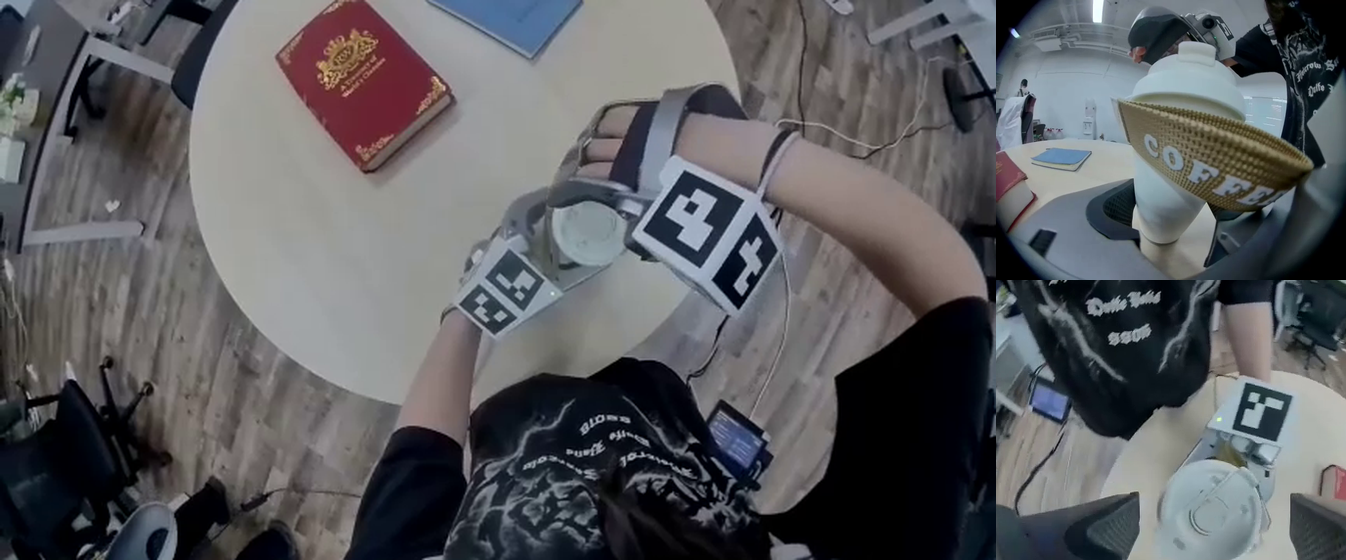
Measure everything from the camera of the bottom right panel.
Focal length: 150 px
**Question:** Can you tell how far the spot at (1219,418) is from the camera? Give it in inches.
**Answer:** I'd estimate 6.6 inches.

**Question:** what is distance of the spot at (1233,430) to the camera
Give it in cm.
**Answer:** Somewhere near 16.2 centimetres.

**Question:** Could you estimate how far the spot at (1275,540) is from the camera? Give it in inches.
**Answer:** 7.7 inches.

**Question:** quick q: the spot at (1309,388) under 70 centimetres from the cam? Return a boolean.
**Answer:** true

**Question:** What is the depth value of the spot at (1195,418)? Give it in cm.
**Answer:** That's 36.0 centimetres.

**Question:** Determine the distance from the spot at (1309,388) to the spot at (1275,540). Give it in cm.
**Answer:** Just about 48.8 centimetres.

